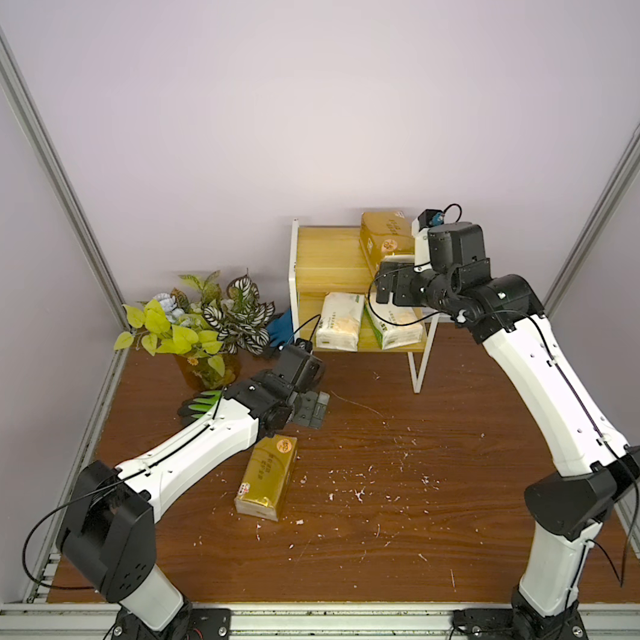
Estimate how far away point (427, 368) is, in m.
0.994
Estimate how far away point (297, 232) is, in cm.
90.2
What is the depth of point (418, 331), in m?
0.926
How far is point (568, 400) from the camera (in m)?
0.482
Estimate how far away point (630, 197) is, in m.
0.939
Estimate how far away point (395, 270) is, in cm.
68.6
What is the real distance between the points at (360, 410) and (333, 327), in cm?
24.6
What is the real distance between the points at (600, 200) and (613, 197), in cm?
3.2
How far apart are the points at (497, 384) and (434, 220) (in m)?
0.603
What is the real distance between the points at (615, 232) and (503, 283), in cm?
66.7
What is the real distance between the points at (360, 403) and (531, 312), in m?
0.585
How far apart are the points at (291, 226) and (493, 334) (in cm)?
53.2
